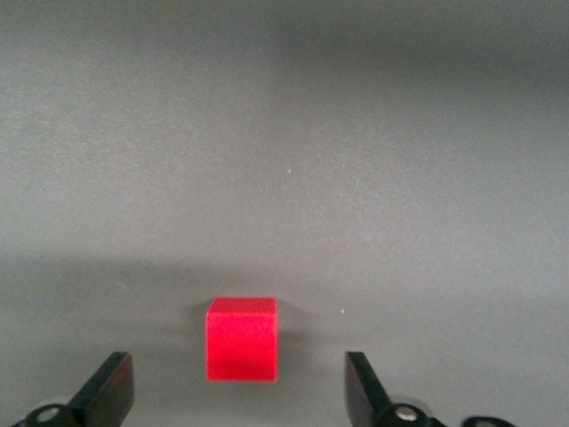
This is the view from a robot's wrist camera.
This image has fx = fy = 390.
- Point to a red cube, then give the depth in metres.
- (242, 339), 0.193 m
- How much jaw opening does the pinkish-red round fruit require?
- I can't find the pinkish-red round fruit in this picture.
